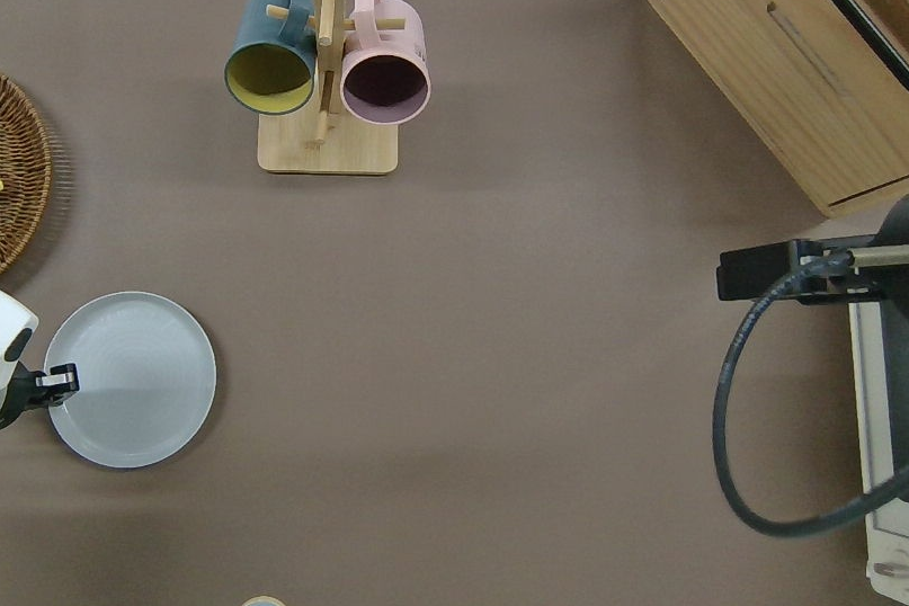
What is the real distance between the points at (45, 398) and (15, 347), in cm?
14.9
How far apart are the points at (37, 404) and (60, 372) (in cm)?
3.8
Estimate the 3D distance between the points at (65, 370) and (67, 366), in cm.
0.4
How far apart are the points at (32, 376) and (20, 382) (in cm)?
2.1
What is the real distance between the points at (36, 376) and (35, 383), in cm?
0.9
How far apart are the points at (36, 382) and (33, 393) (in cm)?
1.1
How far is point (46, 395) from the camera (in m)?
0.79
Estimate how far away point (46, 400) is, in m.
0.78
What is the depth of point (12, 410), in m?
0.69
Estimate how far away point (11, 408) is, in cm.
68.7
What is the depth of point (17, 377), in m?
0.69
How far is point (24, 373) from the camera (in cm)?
71.0
